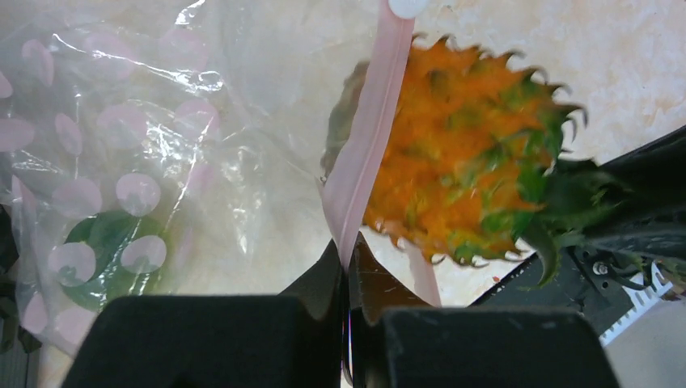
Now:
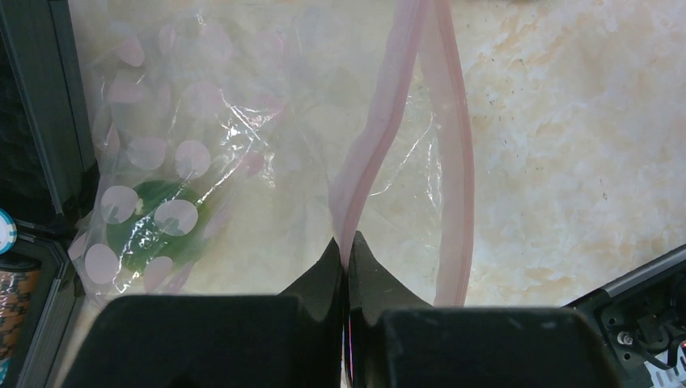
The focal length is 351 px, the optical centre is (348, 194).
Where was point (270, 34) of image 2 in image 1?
[174, 30]
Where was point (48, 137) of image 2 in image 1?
out of view
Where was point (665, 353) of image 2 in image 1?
[640, 274]
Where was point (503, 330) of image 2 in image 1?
on the gripper
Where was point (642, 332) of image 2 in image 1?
[616, 259]
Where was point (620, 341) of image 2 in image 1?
[596, 272]
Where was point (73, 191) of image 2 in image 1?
out of view
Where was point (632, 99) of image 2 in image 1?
[570, 26]
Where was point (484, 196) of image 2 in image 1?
hidden
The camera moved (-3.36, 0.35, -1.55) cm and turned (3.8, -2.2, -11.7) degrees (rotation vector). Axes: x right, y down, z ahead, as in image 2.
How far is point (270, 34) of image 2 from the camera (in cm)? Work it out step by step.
Same point in image 1: (174, 30)
Lens distortion: small
With the camera's turn undone = (174, 30) rotated by (-3.8, 2.2, 11.7) degrees = (228, 31)
Parallax in x = 228 - 270 = -42 px
Pixels from centre = 228 - 348 = -120 px
Depth = (focal length × move right - pixels from centre × move ahead) / parallax = (351 × (-3.36) - (-120) × (-1.55)) / (-42) = (-1179.36 - 186) / (-42) = -1365.36 / (-42) = 32.5 cm
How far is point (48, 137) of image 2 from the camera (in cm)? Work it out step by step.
Same point in image 1: out of view, so can't triangulate
Depth by eye ≈ 20.5 cm
